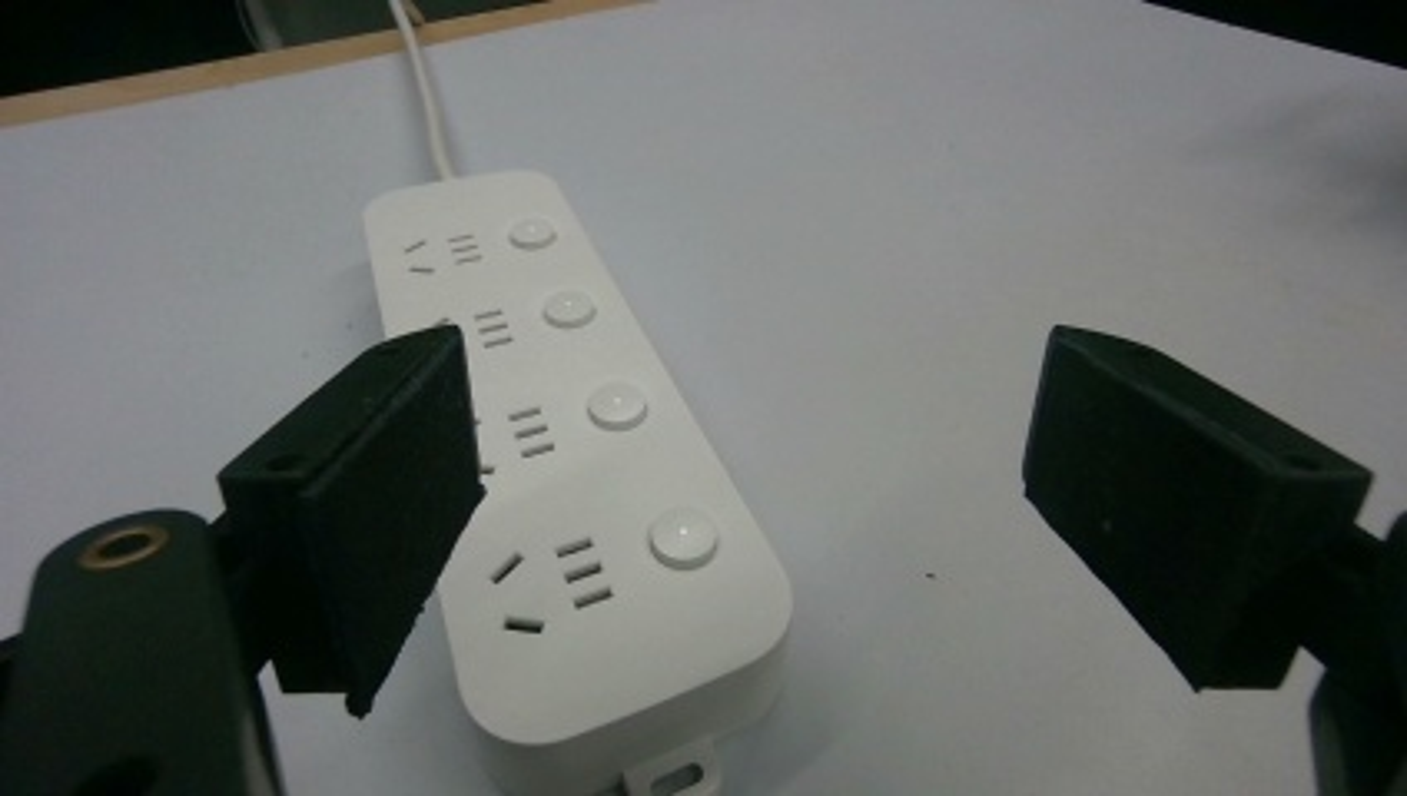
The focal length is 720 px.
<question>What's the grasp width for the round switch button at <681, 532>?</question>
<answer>14 millimeters.</answer>
